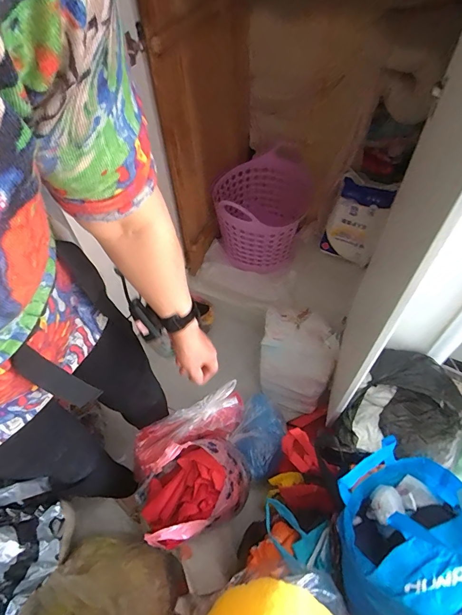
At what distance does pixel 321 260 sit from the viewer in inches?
65.41

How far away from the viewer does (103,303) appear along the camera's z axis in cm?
59.6

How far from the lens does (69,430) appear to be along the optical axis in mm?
676

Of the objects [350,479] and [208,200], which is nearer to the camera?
[350,479]

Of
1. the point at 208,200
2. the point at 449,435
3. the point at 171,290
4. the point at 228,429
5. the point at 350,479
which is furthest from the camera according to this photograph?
the point at 208,200

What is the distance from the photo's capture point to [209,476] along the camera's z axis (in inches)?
33.86

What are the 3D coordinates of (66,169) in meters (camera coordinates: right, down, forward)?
(-0.118, -0.099, 0.250)

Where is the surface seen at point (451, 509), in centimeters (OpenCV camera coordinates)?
(47.2, 43.3, 74.8)

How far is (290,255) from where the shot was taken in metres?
1.46

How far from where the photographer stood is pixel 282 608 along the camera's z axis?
54.3 cm

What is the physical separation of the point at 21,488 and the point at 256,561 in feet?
1.76

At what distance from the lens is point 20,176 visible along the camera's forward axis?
0.664 ft

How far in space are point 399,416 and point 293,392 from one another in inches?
13.33

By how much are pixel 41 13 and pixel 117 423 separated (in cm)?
150.5

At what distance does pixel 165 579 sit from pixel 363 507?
1.753 feet

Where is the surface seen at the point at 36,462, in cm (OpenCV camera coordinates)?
(-34.7, 27.8, 62.5)

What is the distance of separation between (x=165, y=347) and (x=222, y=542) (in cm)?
69.5

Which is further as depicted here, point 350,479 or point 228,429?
point 228,429

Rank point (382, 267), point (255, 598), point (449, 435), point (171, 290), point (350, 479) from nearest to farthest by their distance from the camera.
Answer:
1. point (171, 290)
2. point (255, 598)
3. point (350, 479)
4. point (449, 435)
5. point (382, 267)

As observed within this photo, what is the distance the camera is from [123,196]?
301mm

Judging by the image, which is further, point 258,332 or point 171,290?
point 258,332

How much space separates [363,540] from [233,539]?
1.321 ft

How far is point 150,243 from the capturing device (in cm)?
39.9
